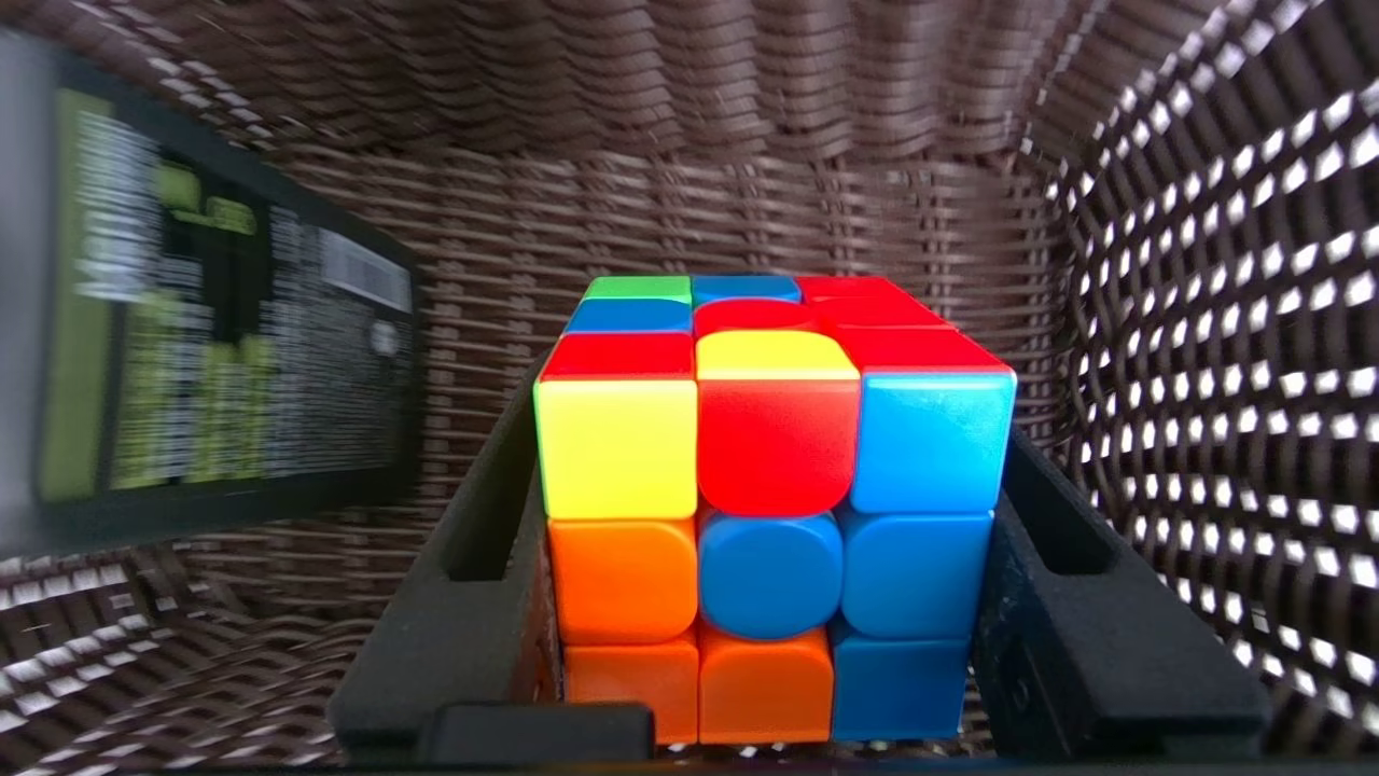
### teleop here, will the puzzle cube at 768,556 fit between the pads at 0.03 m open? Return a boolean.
true

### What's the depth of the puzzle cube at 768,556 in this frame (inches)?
about 3.7 in

